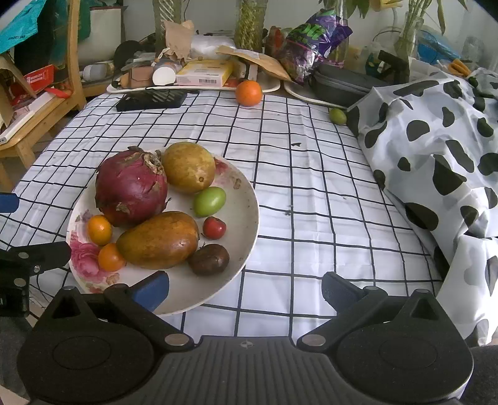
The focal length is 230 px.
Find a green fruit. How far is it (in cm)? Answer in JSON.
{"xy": [211, 198], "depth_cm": 23.2}
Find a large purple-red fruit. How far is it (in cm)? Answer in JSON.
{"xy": [130, 183], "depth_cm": 18.4}
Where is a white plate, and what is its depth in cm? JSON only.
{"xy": [190, 290], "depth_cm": 18.7}
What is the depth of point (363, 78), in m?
0.390
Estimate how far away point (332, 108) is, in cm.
43.6
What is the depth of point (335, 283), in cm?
10.9
